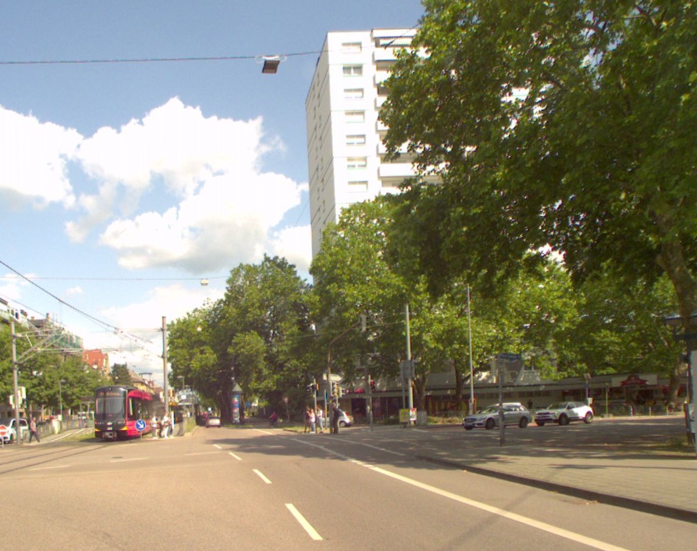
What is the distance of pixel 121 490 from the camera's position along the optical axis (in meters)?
11.2

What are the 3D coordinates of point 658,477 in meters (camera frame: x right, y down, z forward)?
(5.63, 3.79, 12.01)

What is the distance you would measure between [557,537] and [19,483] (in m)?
11.6

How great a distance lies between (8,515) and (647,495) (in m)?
10.2

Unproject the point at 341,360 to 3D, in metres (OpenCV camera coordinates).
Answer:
(-0.96, 7.43, 53.93)

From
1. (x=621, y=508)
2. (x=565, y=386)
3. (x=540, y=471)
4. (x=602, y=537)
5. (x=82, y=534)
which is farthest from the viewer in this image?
(x=565, y=386)

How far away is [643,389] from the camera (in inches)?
2860

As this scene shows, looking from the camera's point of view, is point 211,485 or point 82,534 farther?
point 211,485

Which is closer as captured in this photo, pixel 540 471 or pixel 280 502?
pixel 280 502

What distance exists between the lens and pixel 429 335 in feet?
165

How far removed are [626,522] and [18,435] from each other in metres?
36.4

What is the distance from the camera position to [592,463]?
48.5 ft

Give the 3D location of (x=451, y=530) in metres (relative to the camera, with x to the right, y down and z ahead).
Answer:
(1.32, 3.27, 7.75)

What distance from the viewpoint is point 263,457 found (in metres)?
19.4

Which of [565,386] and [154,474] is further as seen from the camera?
[565,386]

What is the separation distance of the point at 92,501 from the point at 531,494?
8089 mm

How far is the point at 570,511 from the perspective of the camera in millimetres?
9455

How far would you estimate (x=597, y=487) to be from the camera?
11182 mm

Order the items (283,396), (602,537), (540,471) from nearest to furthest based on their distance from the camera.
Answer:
(602,537), (540,471), (283,396)

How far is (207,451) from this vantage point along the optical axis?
863 inches

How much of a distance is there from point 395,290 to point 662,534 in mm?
42408

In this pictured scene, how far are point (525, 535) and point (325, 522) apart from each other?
256 centimetres

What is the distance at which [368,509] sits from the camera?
373 inches
